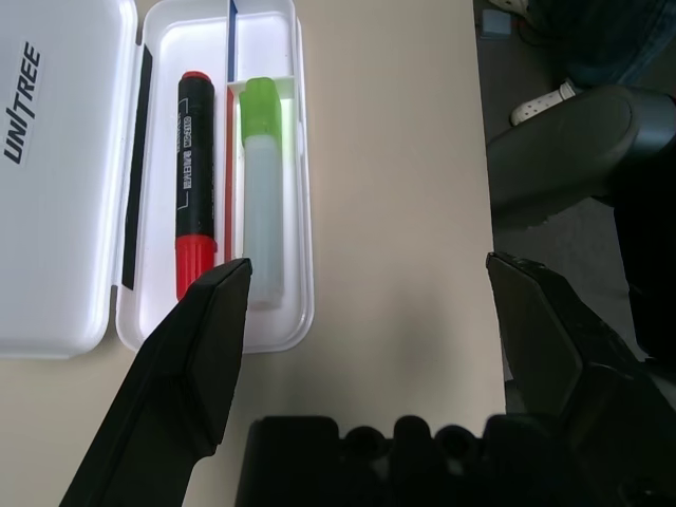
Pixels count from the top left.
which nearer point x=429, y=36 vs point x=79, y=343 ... point x=79, y=343
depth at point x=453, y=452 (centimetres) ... 6.3
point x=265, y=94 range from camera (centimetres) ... 20.8
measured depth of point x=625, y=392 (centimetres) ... 7.0
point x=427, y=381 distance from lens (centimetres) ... 18.0
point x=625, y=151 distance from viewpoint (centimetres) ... 32.9
